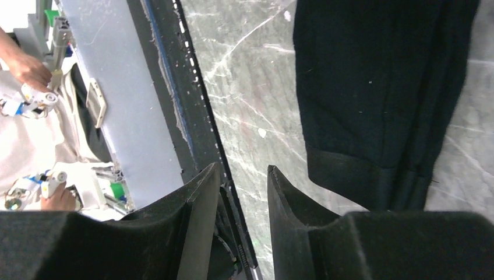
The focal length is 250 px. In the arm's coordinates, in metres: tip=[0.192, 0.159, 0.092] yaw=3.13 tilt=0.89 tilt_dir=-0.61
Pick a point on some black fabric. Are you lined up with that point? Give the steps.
Black fabric: at (381, 49)
Spot straight below the gripper: (319, 132)
Gap right in the picture ≈ 0.045 m
Gap up in the picture ≈ 0.068 m
Picture right, in the arm's axes = (cos(yaw), sin(yaw)) = (cos(3.13), sin(3.13)) = (-1.000, 0.012)
Picture up, in the arm's axes = (-sin(yaw), cos(yaw)) = (-0.012, -1.000)
Move = gap right × picture right + gap up × picture up = 0.045 × (-1.000, 0.012) + 0.068 × (-0.012, -1.000) = (-0.046, -0.067) m
Target = tip + move = (0.192, 0.159) + (-0.046, -0.067) = (0.146, 0.092) m
Distance to move = √((-0.046)² + (-0.067)²) = 0.081 m
Lined up (within 0.02 m)? 0.081 ≥ 0.02, so no
